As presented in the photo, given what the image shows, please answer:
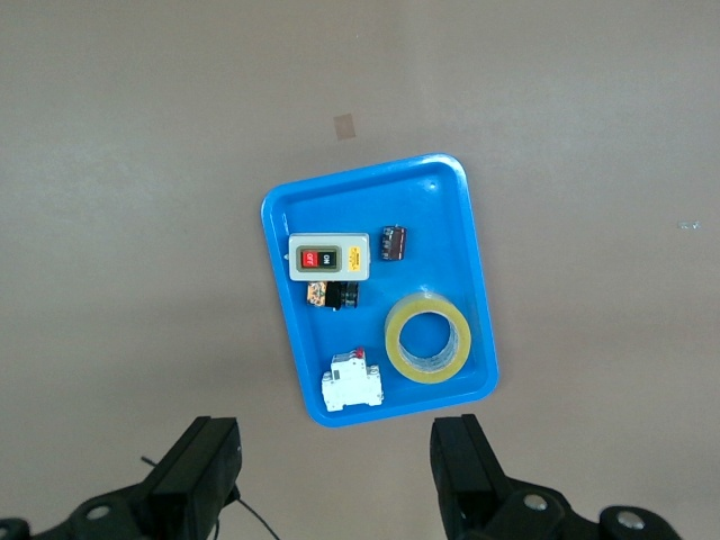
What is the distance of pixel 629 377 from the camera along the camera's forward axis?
0.610 metres

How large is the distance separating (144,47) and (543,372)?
68.1 cm

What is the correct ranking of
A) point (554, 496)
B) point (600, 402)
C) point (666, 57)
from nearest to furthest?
1. point (554, 496)
2. point (666, 57)
3. point (600, 402)

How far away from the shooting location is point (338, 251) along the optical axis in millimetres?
531

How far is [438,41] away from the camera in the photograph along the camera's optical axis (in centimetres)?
54.1

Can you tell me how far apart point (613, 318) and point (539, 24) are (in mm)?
398

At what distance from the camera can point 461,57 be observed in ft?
1.785

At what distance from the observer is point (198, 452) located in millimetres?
175

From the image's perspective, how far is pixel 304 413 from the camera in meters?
0.621

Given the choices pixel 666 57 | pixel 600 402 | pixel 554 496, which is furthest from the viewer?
pixel 600 402

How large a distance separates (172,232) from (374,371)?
0.327 meters

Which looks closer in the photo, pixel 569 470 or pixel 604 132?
pixel 604 132

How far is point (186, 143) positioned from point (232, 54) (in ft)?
0.414

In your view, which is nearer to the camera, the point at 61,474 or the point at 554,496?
the point at 554,496

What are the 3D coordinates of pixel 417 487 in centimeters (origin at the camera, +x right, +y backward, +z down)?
(8.0, -63.9, 31.3)

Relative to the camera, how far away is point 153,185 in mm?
570

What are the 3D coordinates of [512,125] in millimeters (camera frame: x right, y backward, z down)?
(191, -557, -192)

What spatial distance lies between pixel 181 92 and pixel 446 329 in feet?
1.522

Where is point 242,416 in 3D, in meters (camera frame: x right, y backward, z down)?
(-0.173, -0.622, 0.203)

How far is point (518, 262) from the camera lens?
58.5 cm

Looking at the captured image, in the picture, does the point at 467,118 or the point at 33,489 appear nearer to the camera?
the point at 467,118

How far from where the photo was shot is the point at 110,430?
2.054 feet

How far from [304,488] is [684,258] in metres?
0.623
